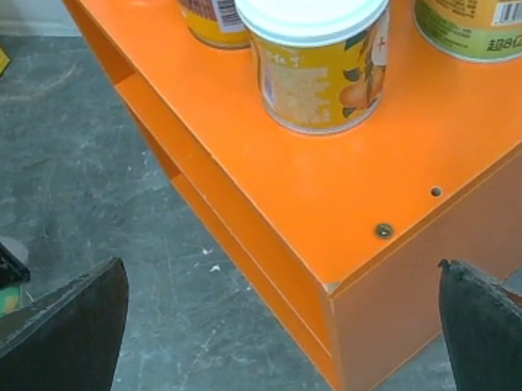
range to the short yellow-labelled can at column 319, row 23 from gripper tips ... 11.8 cm.
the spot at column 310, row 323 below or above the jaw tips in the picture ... Below.
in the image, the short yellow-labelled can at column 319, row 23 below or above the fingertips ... Above.
